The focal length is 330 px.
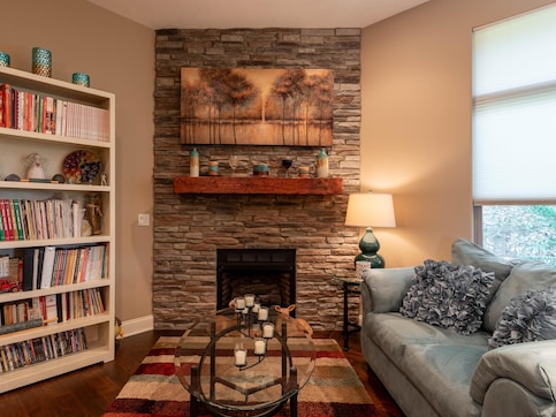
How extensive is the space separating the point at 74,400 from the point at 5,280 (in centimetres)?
92

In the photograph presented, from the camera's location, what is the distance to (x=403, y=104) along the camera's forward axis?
320cm

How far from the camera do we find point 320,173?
3.21 meters

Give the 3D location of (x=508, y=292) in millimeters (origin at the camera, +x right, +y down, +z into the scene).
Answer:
(1314, 479, 1944)

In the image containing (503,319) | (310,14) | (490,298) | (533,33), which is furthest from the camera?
(310,14)

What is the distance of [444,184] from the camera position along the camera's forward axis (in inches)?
116

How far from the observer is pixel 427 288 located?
2.19m

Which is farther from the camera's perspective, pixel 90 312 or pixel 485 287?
pixel 90 312

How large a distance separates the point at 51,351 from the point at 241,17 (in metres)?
3.26

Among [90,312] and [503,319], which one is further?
[90,312]

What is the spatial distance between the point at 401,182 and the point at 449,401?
7.12ft

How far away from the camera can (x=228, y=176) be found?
325 centimetres

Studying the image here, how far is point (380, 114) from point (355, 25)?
93 centimetres

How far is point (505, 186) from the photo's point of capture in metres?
2.68

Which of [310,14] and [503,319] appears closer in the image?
[503,319]

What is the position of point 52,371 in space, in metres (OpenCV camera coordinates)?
(-1.58, 1.14, 2.23)

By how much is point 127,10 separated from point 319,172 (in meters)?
2.32

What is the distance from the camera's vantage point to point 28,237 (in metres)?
2.25

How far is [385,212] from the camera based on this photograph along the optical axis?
9.61ft

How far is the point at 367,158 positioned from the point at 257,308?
6.71ft

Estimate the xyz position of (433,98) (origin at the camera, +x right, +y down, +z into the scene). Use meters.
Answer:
(1.38, -0.98, 3.03)

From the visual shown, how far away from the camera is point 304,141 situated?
3314 millimetres

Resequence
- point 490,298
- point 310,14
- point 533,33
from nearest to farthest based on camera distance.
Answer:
point 490,298 → point 533,33 → point 310,14
